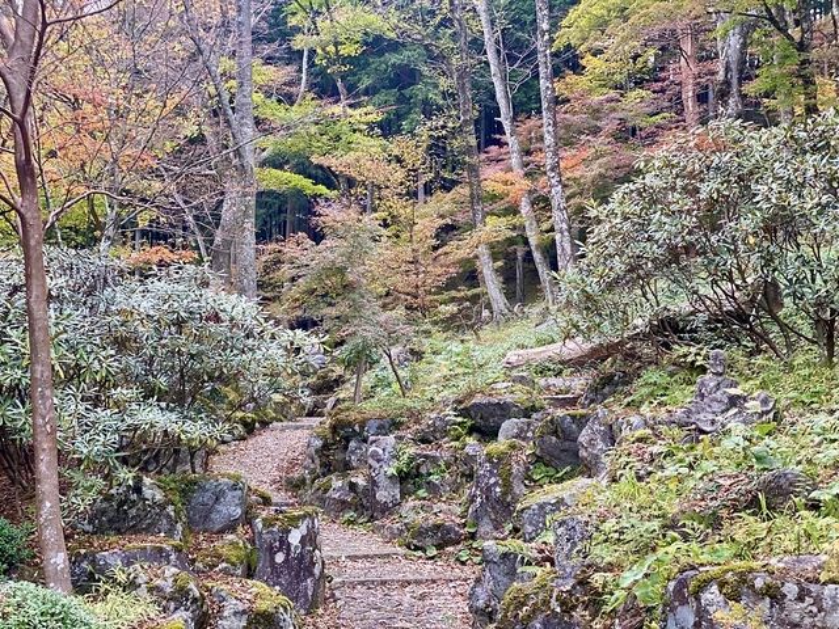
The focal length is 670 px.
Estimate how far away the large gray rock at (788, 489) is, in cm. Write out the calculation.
Endpoints: (759, 496), (807, 475)
Real span ≈ 25.2 cm
Apparent span = √((807 − 759)² + (496 − 475)²) = 52 px
Distance from the camera = focal length × real span / apparent span = 670 × 25.2 / 52 = 324.7 cm
